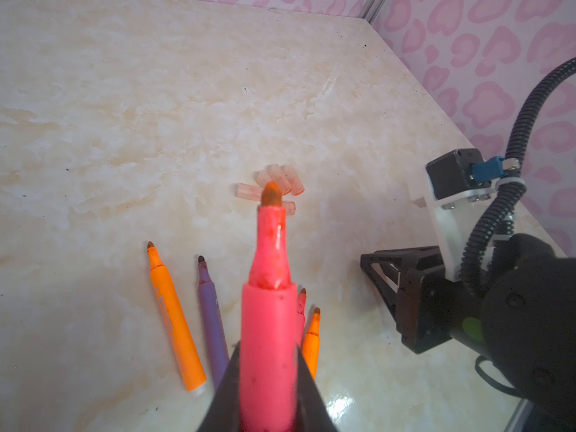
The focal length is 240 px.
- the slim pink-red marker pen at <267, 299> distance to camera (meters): 0.06
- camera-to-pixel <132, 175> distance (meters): 0.24
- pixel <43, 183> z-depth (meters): 0.20
